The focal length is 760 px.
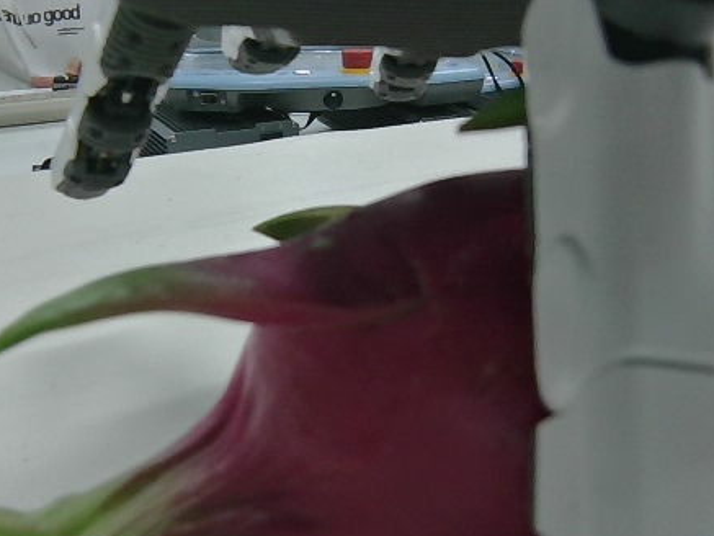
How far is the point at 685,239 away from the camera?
0.230 feet

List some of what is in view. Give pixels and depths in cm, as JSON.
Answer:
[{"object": "fruit", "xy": [365, 481], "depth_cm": 11.2}]

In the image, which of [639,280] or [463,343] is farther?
[463,343]

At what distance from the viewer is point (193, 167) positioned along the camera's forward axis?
46.4 centimetres

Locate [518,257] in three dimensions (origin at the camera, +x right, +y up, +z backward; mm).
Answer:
(24, 2, -112)

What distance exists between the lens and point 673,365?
0.069 m

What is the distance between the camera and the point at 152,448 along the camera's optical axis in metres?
0.220

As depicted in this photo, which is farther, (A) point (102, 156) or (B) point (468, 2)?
(A) point (102, 156)

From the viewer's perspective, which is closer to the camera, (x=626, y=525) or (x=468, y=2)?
(x=626, y=525)

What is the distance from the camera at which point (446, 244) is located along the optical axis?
0.116 metres

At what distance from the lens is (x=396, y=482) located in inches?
4.38

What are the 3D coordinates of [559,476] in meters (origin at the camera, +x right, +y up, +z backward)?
(0.020, -0.020, -0.076)

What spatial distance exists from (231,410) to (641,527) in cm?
7.5

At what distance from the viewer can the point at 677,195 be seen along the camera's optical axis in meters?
0.070

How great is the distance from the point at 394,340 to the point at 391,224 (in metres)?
0.019

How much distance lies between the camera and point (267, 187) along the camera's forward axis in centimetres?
43.5

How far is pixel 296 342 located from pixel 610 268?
59 millimetres

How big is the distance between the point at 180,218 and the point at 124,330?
117mm
